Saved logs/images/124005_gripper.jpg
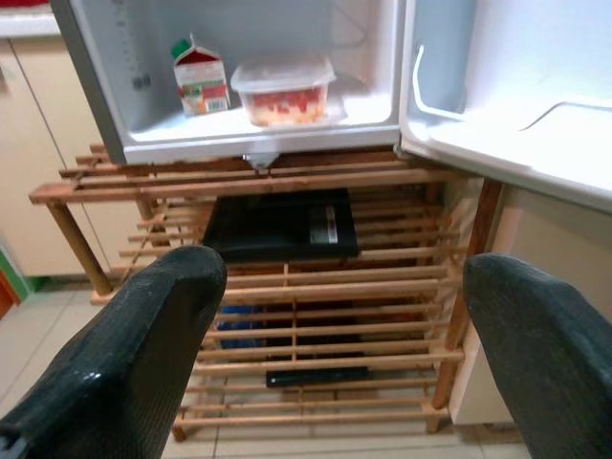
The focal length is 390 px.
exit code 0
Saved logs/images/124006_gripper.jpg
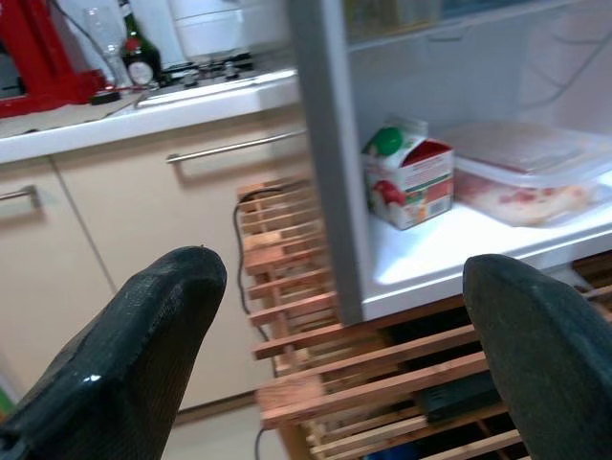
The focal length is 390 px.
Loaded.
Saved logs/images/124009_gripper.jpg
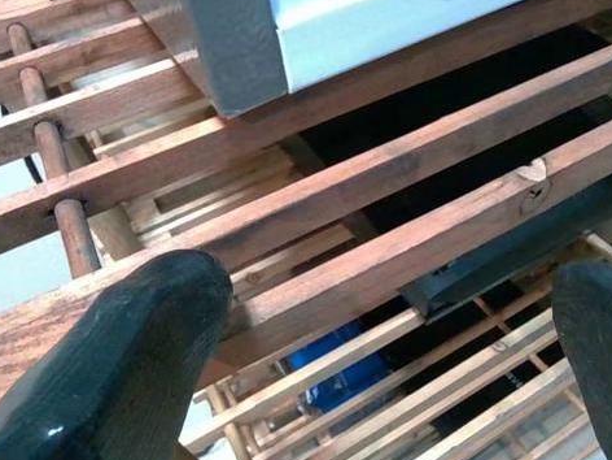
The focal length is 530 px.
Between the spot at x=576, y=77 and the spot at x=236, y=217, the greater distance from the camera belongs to the spot at x=576, y=77.
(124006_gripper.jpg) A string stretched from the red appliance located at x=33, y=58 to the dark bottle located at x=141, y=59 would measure 21.9 centimeters.
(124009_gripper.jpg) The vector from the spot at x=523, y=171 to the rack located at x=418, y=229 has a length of 3.5 centimeters.
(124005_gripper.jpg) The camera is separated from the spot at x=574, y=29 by 29.8 centimeters.
